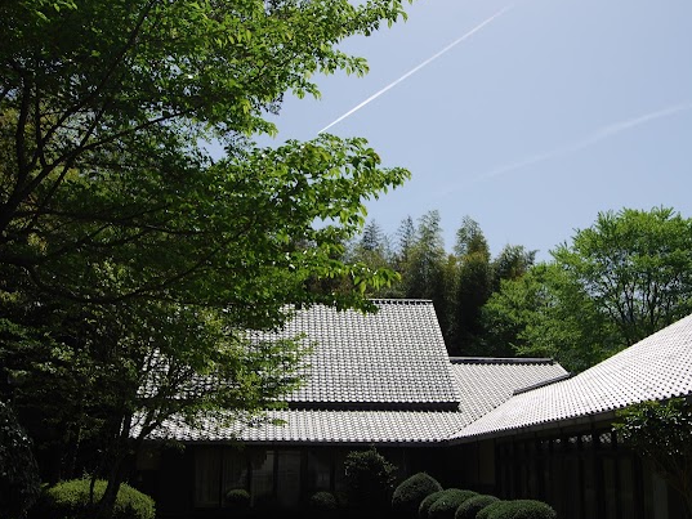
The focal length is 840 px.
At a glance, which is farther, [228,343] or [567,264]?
[567,264]

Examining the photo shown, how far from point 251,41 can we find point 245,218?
1476mm

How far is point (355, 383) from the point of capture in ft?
88.7

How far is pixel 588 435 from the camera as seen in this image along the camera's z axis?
16.0 metres

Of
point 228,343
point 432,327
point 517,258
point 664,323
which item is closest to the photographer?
point 228,343

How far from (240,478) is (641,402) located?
15.4 m

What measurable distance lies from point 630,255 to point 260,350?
2770cm

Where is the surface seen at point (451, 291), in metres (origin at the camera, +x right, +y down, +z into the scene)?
(6.42, 1.96, 50.67)

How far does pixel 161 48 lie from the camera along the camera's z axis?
22.2 feet

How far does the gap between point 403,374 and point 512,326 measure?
21.9 metres

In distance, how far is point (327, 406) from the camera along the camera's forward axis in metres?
26.2

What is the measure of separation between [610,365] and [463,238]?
3677 cm

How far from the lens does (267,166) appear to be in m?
7.38

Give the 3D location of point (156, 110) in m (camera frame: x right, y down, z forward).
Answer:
(-1.64, -1.30, 7.37)

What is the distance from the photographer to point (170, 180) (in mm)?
7320

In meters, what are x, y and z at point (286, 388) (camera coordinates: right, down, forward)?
(-1.30, 2.83, 18.55)

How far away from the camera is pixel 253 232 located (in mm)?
7126

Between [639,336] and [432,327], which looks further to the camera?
[639,336]

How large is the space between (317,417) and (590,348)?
21606 mm

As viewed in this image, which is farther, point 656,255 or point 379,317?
point 656,255

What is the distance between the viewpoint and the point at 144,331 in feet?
29.3

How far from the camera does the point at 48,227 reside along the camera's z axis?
895cm

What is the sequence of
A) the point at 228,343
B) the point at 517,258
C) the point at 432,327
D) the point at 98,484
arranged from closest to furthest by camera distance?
the point at 228,343 < the point at 98,484 < the point at 432,327 < the point at 517,258
